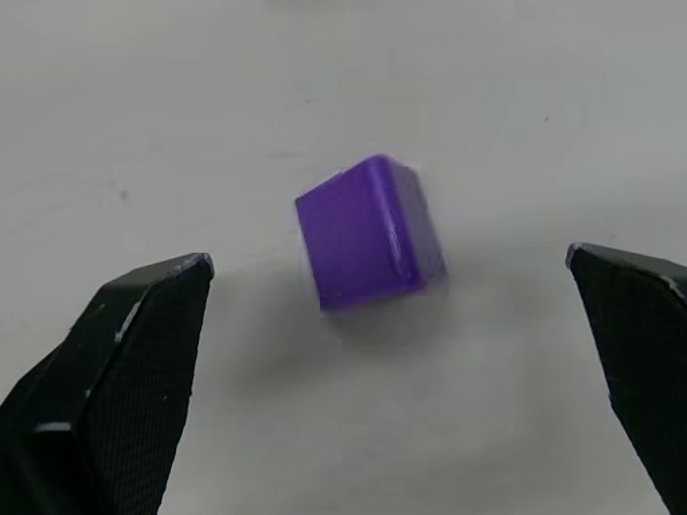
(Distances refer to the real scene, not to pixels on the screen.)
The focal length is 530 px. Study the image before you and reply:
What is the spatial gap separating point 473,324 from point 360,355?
0.027 metres

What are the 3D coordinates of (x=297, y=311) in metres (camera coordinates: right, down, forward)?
(-0.010, 0.012, 0.119)

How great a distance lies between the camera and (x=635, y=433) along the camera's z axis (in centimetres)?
8.2

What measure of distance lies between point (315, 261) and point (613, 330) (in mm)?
57

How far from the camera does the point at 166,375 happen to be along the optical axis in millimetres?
78

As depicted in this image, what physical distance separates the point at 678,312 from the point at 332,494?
0.075 m

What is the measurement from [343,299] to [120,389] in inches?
1.99

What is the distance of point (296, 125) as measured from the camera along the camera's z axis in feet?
0.420

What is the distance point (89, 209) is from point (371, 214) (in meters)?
0.068

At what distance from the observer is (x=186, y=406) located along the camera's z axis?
8.9 cm

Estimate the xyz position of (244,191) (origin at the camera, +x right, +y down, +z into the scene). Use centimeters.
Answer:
(-2.4, -1.6, 12.5)

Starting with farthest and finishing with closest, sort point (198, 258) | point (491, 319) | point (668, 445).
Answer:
1. point (491, 319)
2. point (198, 258)
3. point (668, 445)

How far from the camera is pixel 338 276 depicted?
0.107 meters

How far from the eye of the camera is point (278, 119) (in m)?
0.128

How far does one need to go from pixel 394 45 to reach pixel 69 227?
9.2 cm

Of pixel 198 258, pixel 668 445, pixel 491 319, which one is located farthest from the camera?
pixel 491 319

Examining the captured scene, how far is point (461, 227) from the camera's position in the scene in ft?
0.413

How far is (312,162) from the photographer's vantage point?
0.127 m

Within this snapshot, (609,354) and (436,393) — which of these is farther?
(436,393)

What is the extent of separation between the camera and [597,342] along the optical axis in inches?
3.71

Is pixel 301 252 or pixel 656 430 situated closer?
pixel 656 430

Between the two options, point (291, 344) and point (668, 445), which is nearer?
point (668, 445)

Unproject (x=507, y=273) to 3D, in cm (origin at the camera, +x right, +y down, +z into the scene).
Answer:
(3.8, 0.4, 12.4)
